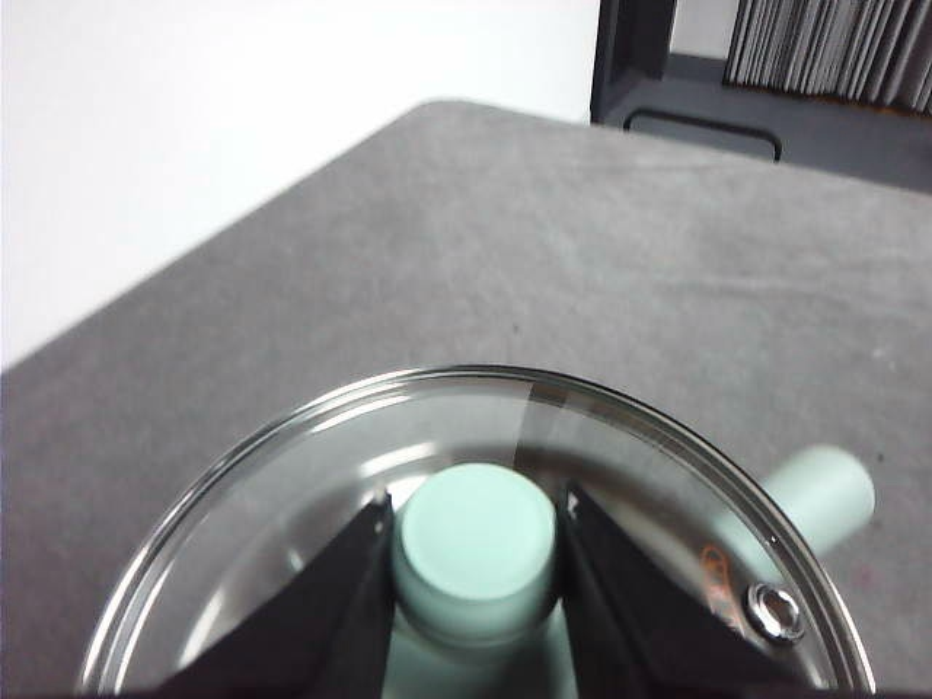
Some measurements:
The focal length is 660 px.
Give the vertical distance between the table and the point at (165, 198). Its height is 51 mm.
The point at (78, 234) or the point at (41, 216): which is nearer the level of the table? The point at (78, 234) is lower.
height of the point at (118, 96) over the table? Its height is 136 mm.
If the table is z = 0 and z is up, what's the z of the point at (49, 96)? Its height is 152 mm.
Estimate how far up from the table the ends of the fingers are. The tips are 208 mm up.
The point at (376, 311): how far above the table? Its height is 0 mm.
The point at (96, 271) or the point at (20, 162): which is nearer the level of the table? It's the point at (96, 271).
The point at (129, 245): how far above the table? It's 32 mm up.
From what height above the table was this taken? It's 312 mm up.
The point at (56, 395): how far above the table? Its height is 0 mm.
